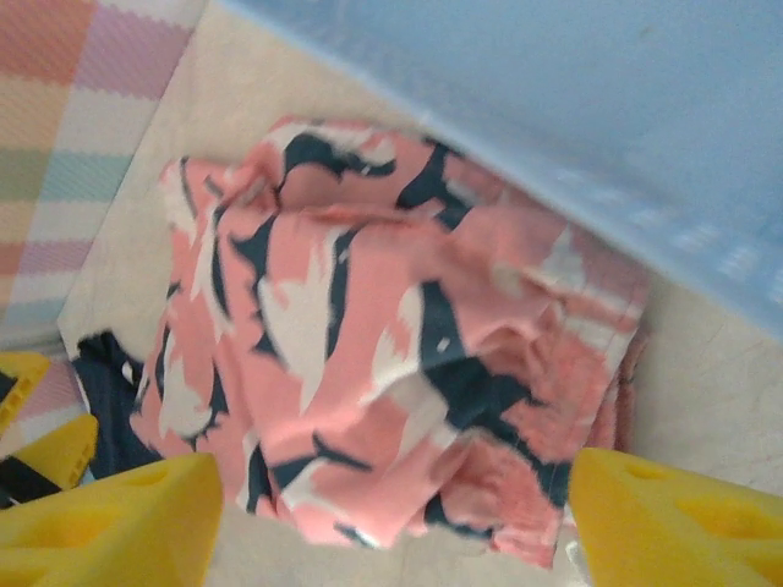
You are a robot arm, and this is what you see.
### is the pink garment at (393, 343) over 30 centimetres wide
Nope

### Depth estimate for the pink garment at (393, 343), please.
Roughly 20.4 centimetres from the viewpoint.

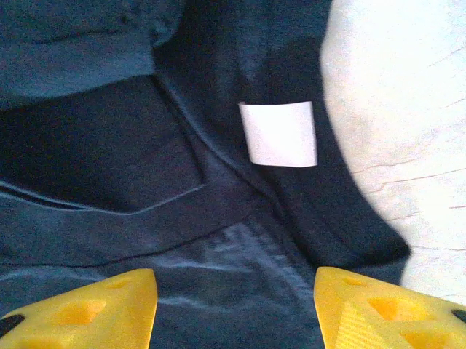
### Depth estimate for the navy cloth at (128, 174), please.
Roughly 14.0 centimetres from the viewpoint.

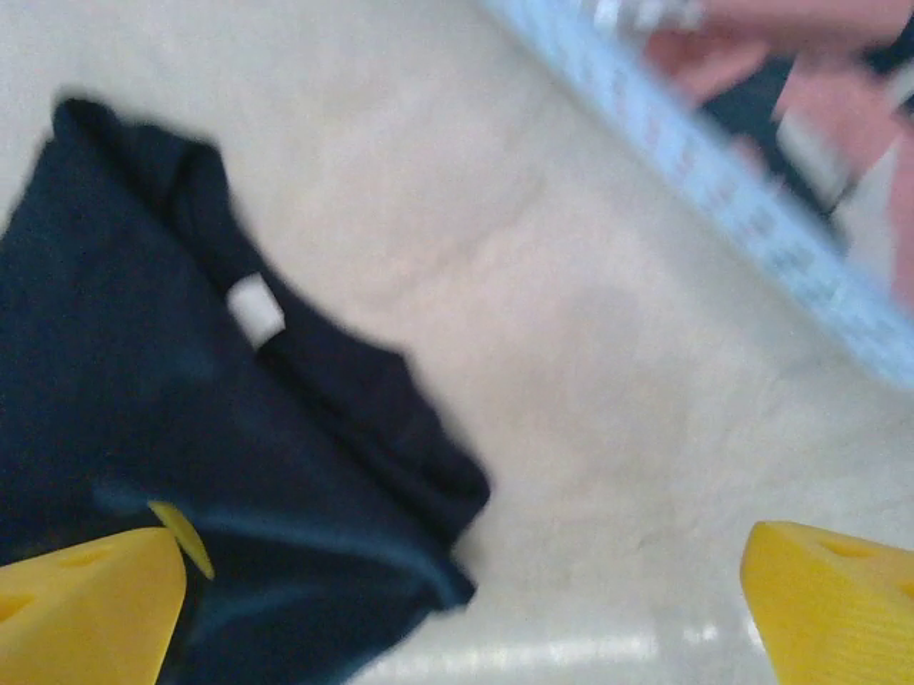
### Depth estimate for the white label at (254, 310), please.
Roughly 26.0 centimetres from the viewpoint.

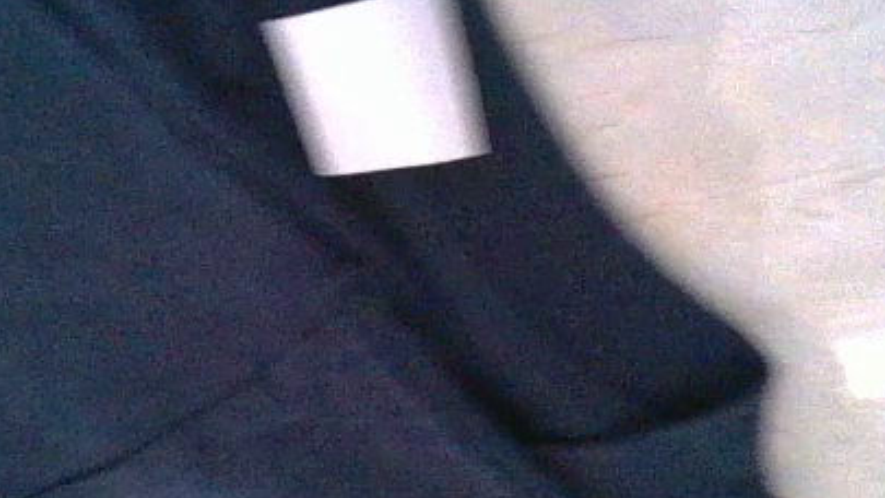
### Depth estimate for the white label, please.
Roughly 13.3 centimetres from the viewpoint.

